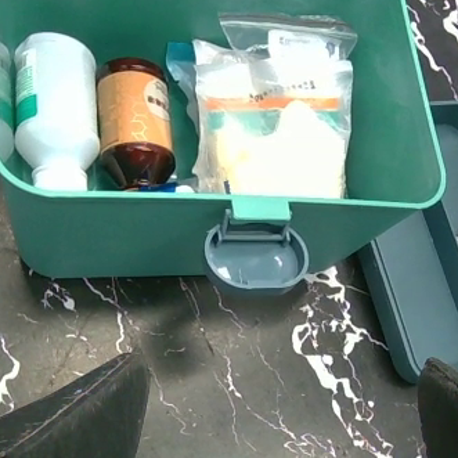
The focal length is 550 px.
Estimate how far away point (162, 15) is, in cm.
32.3
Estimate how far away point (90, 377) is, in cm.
12.3
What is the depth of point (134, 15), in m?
0.32
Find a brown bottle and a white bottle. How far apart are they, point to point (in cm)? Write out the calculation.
Brown bottle: pixel (137, 158), depth ≈ 31.3 cm
White bottle: pixel (57, 139), depth ≈ 29.6 cm
Gap in the image plane ≈ 4.0 cm
Depth gap = 31.3 - 29.6 = 1.7 cm
Total distance = √(gap in the image plane² + depth gap²) = √(4.0² + 1.7²) = 4.3 cm
